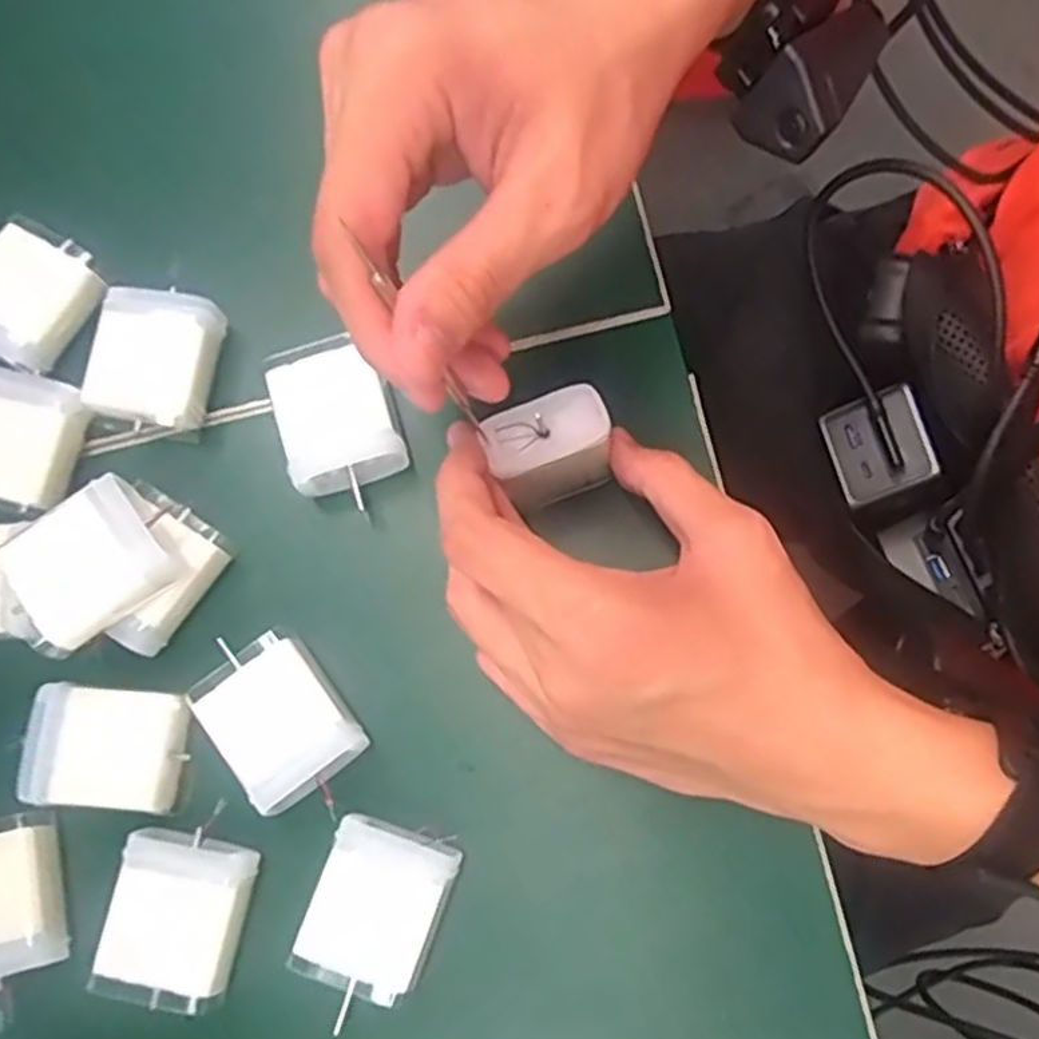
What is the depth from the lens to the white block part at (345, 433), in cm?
31.6
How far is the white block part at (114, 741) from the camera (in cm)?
29.4
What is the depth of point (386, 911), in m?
0.27
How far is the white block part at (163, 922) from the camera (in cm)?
28.4
